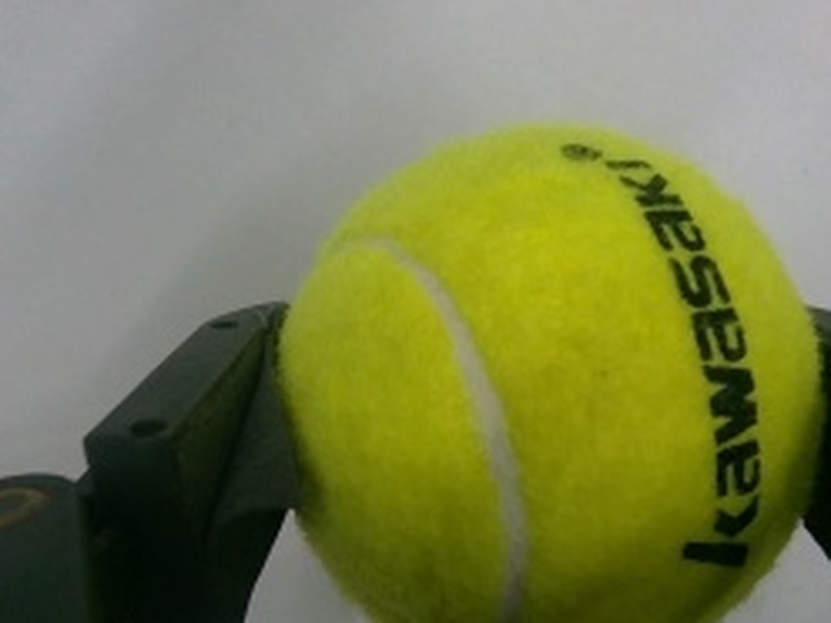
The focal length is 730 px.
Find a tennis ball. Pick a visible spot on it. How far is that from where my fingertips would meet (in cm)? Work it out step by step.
Where the fingertips would meet: pixel (531, 367), depth ~ 10.8 cm
Tennis ball: pixel (551, 353), depth ~ 5.8 cm
Forward = object depth - fingertip depth = 5.8 - 10.8 = -5.0 cm
Right of the fingertips ~ -0.1 cm
Down from the fingertips ~ 0.1 cm
Straight-line distance = sqrt(forward**2 + right**2 + down**2) = sqrt((-5.0)**2 + (-0.1)**2 + 0.1**2) = 5.0 cm
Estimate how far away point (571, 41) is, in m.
0.152
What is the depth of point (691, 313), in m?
0.061
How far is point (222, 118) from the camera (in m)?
0.145
